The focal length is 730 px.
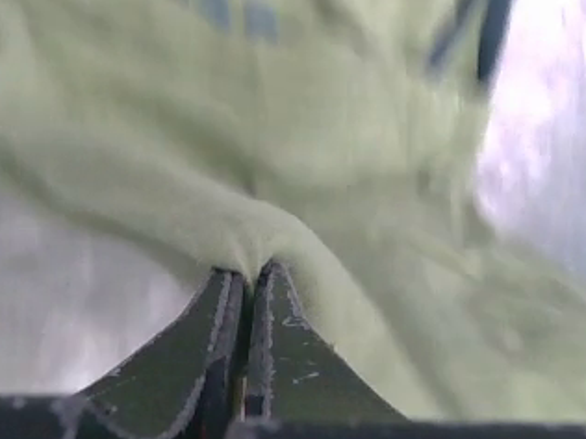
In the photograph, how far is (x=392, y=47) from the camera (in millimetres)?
359

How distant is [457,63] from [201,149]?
16.2 cm

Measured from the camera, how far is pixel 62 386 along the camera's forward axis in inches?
12.24

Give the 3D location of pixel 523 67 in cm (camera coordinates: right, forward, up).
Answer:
(13.5, 42.3, 8.9)

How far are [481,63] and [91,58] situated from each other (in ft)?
0.728

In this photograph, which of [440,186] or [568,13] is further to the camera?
[568,13]

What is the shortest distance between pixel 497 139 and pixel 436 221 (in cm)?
8.0

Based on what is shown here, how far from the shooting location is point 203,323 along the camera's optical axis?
0.107 m

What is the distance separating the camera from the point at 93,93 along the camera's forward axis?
27.8cm

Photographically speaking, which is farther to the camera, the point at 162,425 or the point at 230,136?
the point at 230,136

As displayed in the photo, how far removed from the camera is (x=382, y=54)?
13.99 inches

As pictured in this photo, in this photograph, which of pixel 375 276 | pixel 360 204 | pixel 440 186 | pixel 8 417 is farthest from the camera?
pixel 440 186

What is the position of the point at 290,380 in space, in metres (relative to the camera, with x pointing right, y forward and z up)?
(0.000, 0.086, -0.019)

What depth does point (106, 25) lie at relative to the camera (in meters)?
0.275

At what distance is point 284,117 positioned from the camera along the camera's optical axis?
32.4 centimetres

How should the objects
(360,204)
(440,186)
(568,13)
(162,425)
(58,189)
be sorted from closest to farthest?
(162,425), (58,189), (360,204), (440,186), (568,13)

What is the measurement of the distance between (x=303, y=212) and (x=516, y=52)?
0.567 ft

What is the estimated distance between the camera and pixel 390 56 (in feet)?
1.177

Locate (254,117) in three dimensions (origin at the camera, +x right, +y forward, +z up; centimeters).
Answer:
(-1.7, 31.6, 4.5)

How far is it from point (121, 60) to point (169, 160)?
43 mm

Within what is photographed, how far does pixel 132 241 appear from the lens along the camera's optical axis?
0.989 ft

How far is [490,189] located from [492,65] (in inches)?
2.93

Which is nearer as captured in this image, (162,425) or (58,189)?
(162,425)
